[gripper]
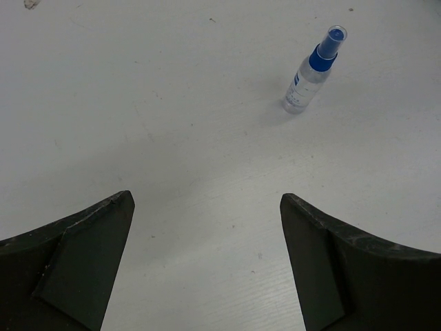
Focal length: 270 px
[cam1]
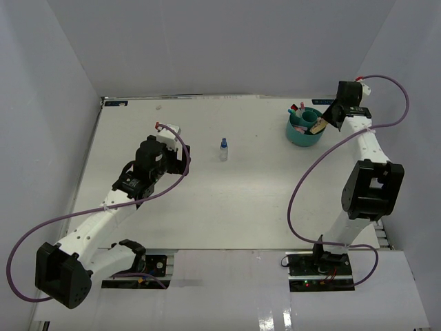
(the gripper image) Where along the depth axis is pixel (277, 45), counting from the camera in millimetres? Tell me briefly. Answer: It's 379 mm away.
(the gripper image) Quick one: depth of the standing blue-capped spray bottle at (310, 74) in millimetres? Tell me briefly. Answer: 275 mm.
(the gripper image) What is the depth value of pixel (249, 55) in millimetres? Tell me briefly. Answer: 375 mm.
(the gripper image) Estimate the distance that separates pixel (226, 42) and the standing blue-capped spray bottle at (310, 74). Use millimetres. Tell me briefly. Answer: About 156 mm.
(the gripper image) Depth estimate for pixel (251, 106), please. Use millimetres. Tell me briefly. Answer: It's about 357 mm away.
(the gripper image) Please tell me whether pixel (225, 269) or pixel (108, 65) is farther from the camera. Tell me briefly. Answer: Probably pixel (108, 65).
